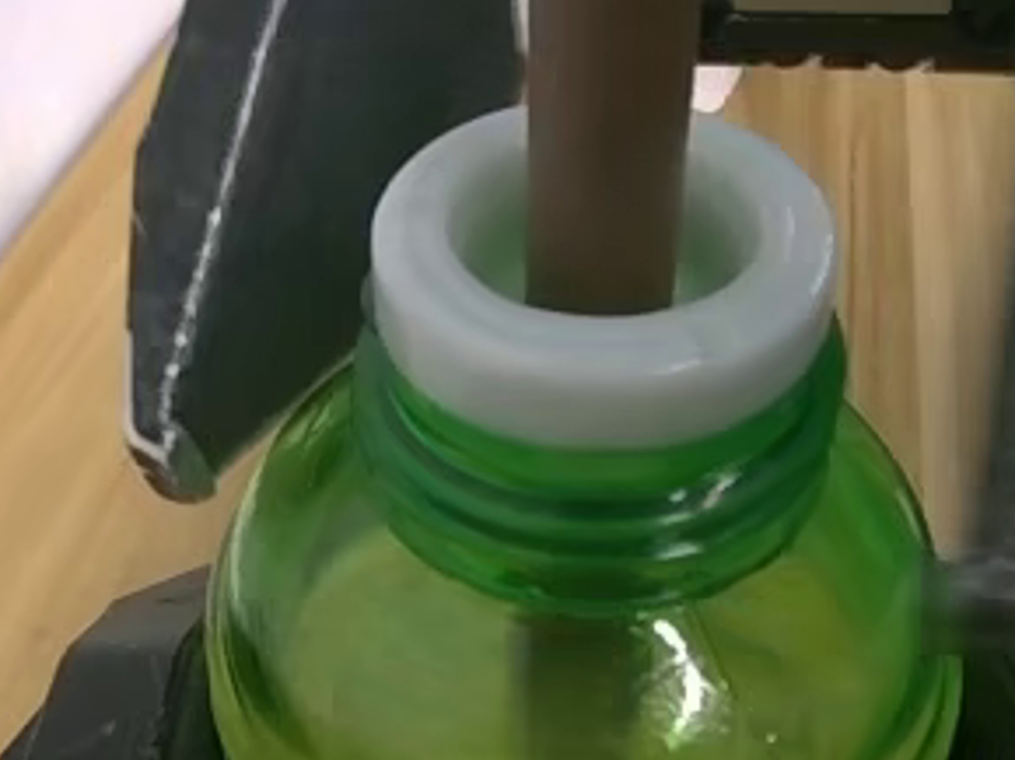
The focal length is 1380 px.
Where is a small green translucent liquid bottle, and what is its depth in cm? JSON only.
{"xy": [589, 698], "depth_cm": 6.6}
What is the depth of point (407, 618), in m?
0.067
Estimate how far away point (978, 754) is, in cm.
7.5
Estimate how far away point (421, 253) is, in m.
0.062
